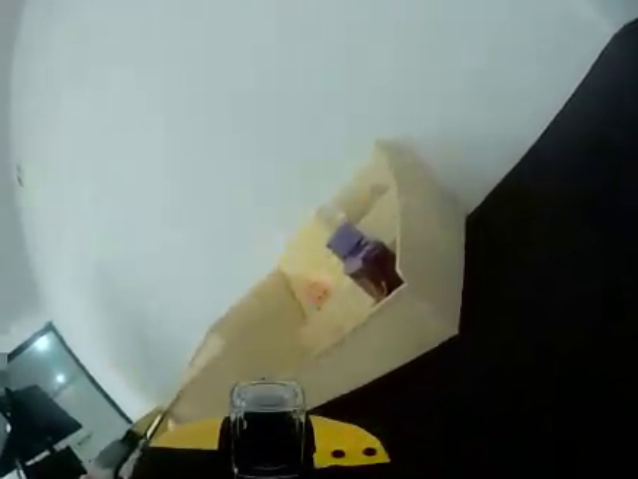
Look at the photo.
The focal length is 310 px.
**Let me know the depth of the spot at pixel (223, 289).
1) 0.294 m
2) 2.667 m
3) 0.613 m
4) 1.278 m**
3

**What is the distance between the spot at pixel (53, 105) and the spot at pixel (162, 37), measured point to point?
1) 2.228 m
2) 0.315 m
3) 0.605 m
4) 1.161 m**
3

**Taking depth into account, what's the distance between the spot at pixel (214, 131) and the spot at pixel (245, 198)?
1) 0.219 m
2) 0.674 m
3) 0.385 m
4) 0.125 m**
4

